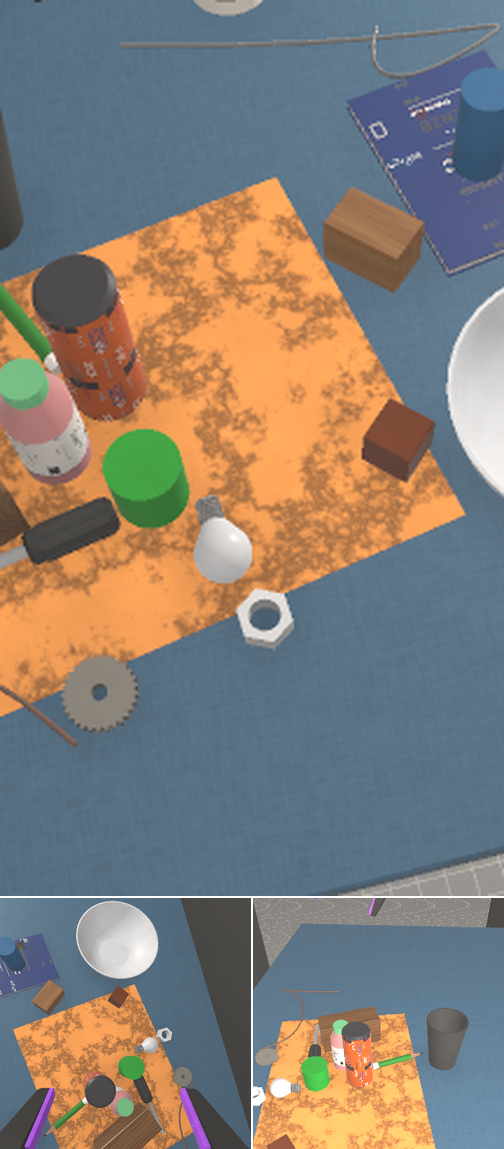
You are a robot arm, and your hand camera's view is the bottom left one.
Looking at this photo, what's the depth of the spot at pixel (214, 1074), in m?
about 0.536 meters

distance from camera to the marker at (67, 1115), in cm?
about 42.6 centimeters

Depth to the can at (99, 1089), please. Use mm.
about 334 millimeters

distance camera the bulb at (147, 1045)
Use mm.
about 471 millimeters

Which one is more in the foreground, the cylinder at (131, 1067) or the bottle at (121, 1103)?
the bottle

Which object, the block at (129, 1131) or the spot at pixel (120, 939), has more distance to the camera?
the spot at pixel (120, 939)

